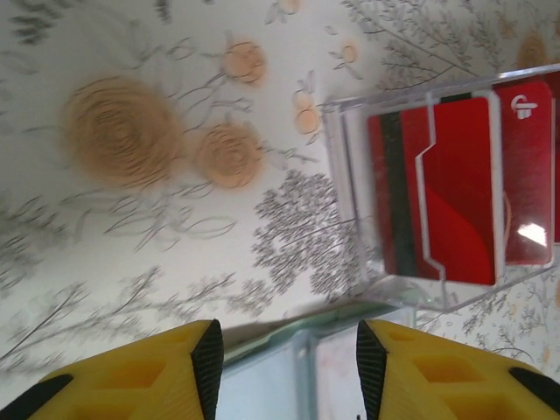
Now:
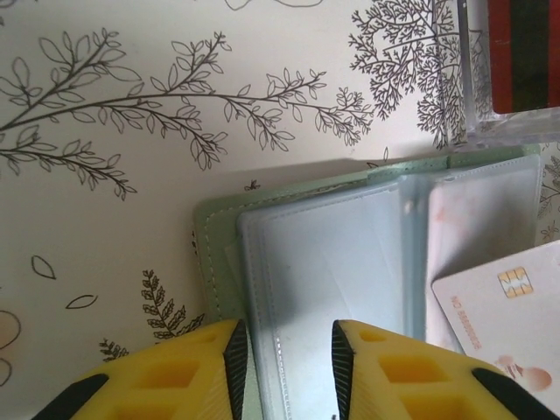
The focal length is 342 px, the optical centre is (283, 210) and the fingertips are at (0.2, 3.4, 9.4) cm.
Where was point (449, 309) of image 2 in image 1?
out of view
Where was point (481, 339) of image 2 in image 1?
out of view
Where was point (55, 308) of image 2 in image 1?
out of view
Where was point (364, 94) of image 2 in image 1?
[265, 280]
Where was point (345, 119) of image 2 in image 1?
[249, 301]
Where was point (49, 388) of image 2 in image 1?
out of view
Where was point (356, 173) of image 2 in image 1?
[259, 340]
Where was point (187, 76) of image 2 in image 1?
[131, 298]
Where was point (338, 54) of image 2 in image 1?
[243, 260]
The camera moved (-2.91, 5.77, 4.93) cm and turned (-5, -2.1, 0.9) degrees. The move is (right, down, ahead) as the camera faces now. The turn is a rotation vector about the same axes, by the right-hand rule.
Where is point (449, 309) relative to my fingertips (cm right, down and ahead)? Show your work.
In image 1: out of view, so can't triangulate
Depth ≈ 13.1 cm
Right of the camera = (x − centre x) × depth / focal length = (449 − 283) × 13.1 / 342 = 6.4 cm
Down from the camera = (y − centre y) × depth / focal length = (309 − 210) × 13.1 / 342 = 3.8 cm
From the fingertips = (right, down, depth) − fingertips = (6.4, 3.8, 13.1) − (0.2, 3.4, 9.4) = (6.2, 0.4, 3.7) cm
Between the fingers? no
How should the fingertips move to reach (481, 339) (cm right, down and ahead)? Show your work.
In image 1: out of view, so can't triangulate
Depth ≈ 13.2 cm
Right of the camera ≈ 7.8 cm
Down from the camera ≈ 5.1 cm
From the fingertips = (right, down, depth) − fingertips = (7.8, 5.1, 13.2) − (0.2, 3.4, 9.4) = (7.6, 1.7, 3.8) cm
Between the fingers? no
